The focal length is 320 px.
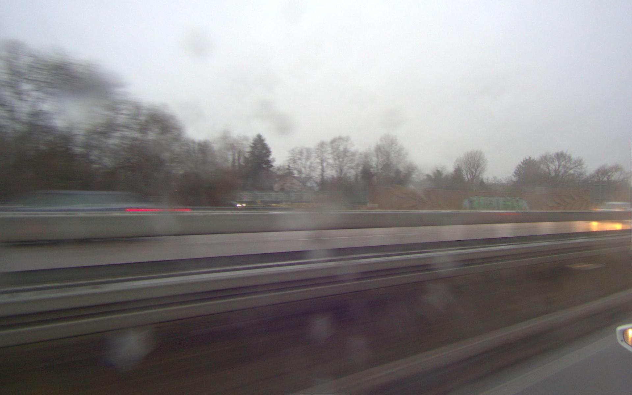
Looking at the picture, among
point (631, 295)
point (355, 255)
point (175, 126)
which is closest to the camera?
point (355, 255)

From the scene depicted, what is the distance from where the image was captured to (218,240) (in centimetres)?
307

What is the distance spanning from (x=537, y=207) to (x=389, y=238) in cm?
334

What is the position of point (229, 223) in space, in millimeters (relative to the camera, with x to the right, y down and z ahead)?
(-821, 212, 2989)

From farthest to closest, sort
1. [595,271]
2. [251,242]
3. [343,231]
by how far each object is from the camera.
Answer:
[595,271] → [343,231] → [251,242]

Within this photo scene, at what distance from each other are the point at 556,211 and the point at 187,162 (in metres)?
34.8

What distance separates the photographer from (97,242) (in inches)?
97.4

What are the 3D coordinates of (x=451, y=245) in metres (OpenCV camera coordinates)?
(2.04, 0.67, 4.98)

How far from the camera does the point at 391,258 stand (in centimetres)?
383

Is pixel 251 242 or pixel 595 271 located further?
pixel 595 271

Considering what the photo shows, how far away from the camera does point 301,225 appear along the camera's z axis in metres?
3.36

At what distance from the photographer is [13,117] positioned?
2813 centimetres

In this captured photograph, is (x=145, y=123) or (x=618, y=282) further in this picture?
(x=145, y=123)

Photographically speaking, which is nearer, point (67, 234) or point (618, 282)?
point (67, 234)

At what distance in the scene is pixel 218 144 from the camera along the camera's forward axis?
3842 cm

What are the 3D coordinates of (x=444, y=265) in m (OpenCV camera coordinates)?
(1.64, 0.83, 4.22)

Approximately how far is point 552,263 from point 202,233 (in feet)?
24.3

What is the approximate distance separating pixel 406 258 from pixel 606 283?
4.35 meters

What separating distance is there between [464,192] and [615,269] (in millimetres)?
43108

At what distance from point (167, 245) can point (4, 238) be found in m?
1.02

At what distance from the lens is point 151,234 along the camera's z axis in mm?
2644

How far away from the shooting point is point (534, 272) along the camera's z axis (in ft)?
20.1

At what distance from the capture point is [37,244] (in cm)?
230
